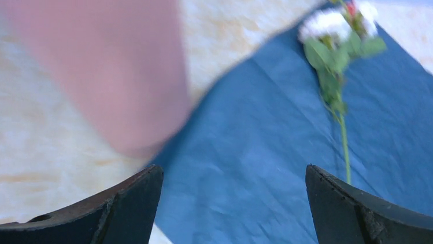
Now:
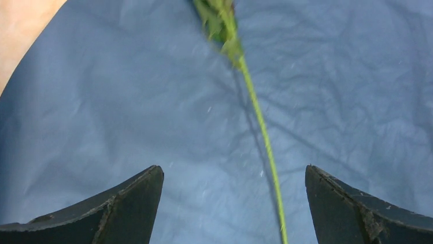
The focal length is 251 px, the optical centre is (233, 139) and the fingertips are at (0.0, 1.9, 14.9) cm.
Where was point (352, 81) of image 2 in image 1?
[414, 158]
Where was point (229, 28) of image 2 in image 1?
[337, 95]
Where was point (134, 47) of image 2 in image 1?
[275, 90]
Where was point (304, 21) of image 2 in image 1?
[383, 109]
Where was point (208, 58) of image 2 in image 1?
[318, 110]
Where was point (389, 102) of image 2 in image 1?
out of view
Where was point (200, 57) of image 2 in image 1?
[313, 108]
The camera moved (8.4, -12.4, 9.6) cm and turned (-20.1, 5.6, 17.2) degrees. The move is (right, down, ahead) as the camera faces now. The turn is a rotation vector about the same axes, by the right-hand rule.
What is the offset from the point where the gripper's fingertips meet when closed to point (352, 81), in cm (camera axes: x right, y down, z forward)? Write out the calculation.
Match in image 1: (414, 158)
Lens distortion: small
Corrected for the turn = (414, 158) rotated by (20.1, -5.6, -17.2) degrees = (375, 18)
Shift in y = 18 - 81 = -63 px
Pixels from centre = 18 - 139 = -121 px
Depth = (focal length * move down - pixels from centre * move ahead) / shift = (251 * (-12.4) - (-121) * 9.6) / (-63) = (-3112.4 - (-1161.6)) / (-63) = -1950.8 / (-63) = 31.0 cm
Right of the camera ≈ 14.9 cm
Down from the camera ≈ -7.2 cm
From the fingertips = (right, down, depth) - fingertips = (14.9, -7.2, 31.0) - (0.0, 1.9, 14.9) = (14.9, -9.1, 16.1) cm
Between the fingers? no
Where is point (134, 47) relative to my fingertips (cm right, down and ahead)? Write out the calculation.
Match in image 1: (275, 90)
Lens distortion: small
Corrected for the turn = (275, 90) rotated by (20.1, -5.6, -17.2) degrees = (222, -19)
Shift in x = 222 - 134 = 88 px
Pixels from centre = 222 - 233 = -11 px
Depth = (focal length * move right - pixels from centre * move ahead) / shift = (251 * 8.4 - (-11) * 9.6) / 88 = (2108.4 - (-105.6)) / 88 = 2214 / 88 = 25.2 cm
Right of the camera = (x - centre x) * depth / focal length = (134 - 233) * 25.2 / 251 = -9.9 cm
Down from the camera = (y - centre y) * depth / focal length = (47 - 139) * 25.2 / 251 = -9.2 cm
From the fingertips = (right, down, depth) - fingertips = (-9.9, -9.2, 25.2) - (0.0, 1.9, 14.9) = (-9.9, -11.1, 10.3) cm
Between the fingers? no
